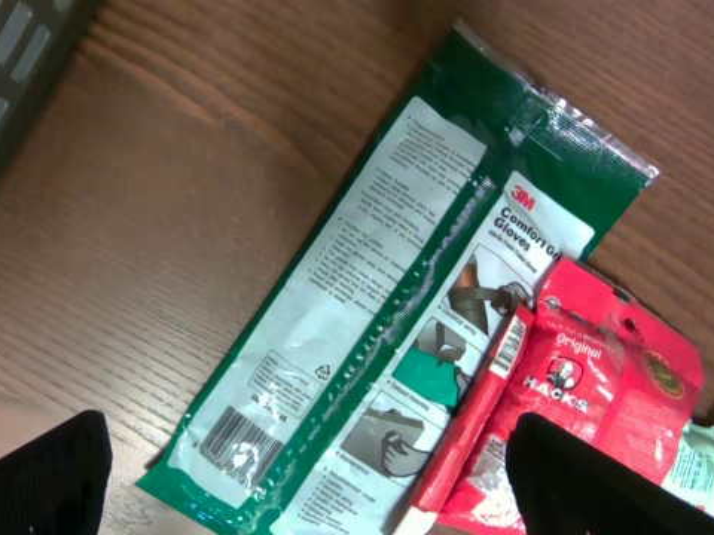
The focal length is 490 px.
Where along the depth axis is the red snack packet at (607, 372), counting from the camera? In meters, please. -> Maybe 0.248 m.
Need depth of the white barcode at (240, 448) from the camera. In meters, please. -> Close to 0.259 m.
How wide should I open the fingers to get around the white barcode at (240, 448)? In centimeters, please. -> Looks like 3.7 cm.
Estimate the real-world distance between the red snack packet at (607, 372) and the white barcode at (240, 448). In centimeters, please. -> Estimated: 19.6 cm.
